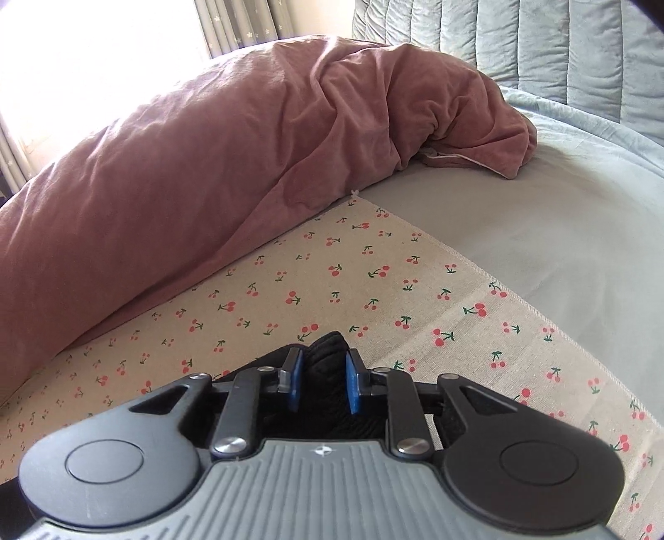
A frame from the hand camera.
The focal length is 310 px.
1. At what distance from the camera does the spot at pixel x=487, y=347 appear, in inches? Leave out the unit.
7.1
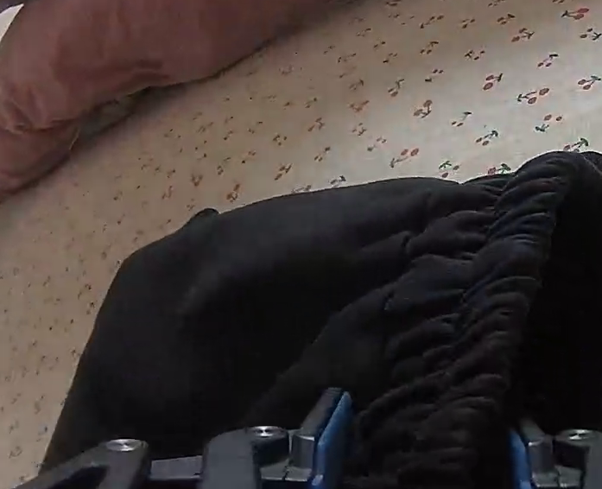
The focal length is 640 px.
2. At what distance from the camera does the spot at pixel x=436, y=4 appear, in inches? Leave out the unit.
17.8
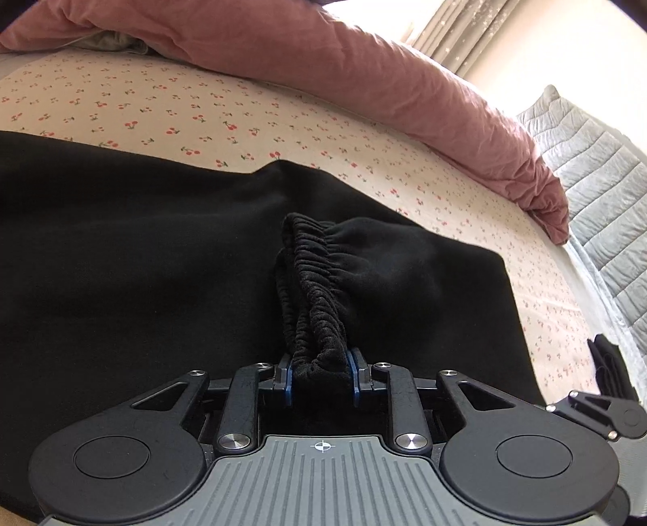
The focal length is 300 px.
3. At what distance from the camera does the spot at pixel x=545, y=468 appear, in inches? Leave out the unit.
1.6
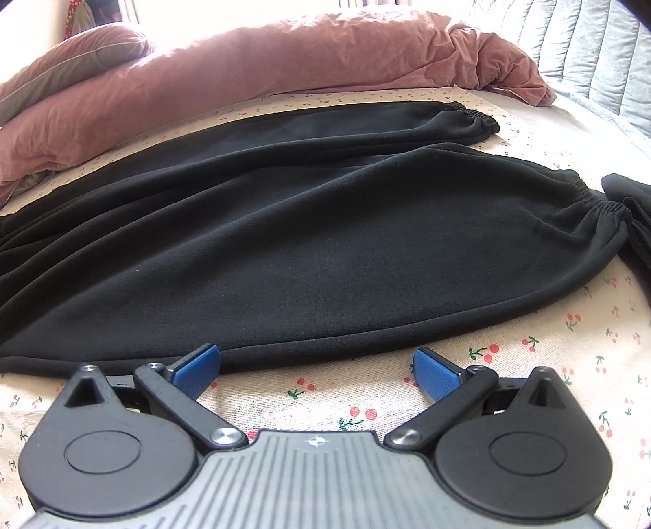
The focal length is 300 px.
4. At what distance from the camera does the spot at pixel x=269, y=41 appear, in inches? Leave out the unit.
17.1
